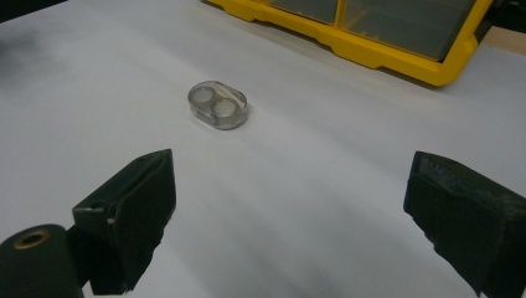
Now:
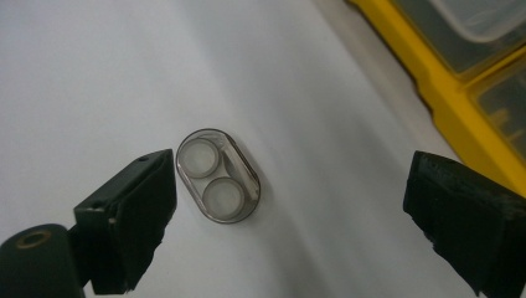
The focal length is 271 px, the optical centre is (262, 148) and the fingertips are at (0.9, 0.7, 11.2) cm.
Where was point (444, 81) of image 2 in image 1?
[326, 28]
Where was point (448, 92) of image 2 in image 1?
[332, 31]
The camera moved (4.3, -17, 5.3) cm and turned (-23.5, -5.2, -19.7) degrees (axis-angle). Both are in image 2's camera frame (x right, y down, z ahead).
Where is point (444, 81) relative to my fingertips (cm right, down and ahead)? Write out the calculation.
In image 1: (326, 28)
Lens distortion: small
Corrected for the turn = (326, 28) rotated by (23.5, 5.2, 19.7) degrees = (453, -102)
Disparity in y = -102 - 81 = -183 px
Pixels from centre = -102 - 148 = -250 px
Depth = (focal length × move down - pixels from centre × move ahead) / disparity = (271 × (-17) - (-250) × 5.3) / (-183) = (-4607 - (-1325)) / (-183) = -3282 / (-183) = 17.9 cm
Right of the camera ≈ 12.2 cm
Down from the camera ≈ -4.5 cm
Offset = (right, down, depth) - fingertips = (12.2, -4.5, 17.9) - (0.9, 0.7, 11.2) = (11.3, -5.2, 6.7) cm
Between the fingers? no
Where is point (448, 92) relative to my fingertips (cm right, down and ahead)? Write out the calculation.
In image 1: (332, 31)
Lens distortion: small
Corrected for the turn = (332, 31) rotated by (23.5, 5.2, 19.7) degrees = (458, -95)
Disparity in y = -95 - 92 = -187 px
Pixels from centre = -95 - 148 = -243 px
Depth = (focal length × move down - pixels from centre × move ahead) / disparity = (271 × (-17) - (-243) × 5.3) / (-187) = (-4607 - (-1287.9)) / (-187) = -3319.1 / (-187) = 17.7 cm
Right of the camera ≈ 12.3 cm
Down from the camera ≈ -3.7 cm
Offset = (right, down, depth) - fingertips = (12.3, -3.7, 17.7) - (0.9, 0.7, 11.2) = (11.4, -4.4, 6.5) cm
Between the fingers? no
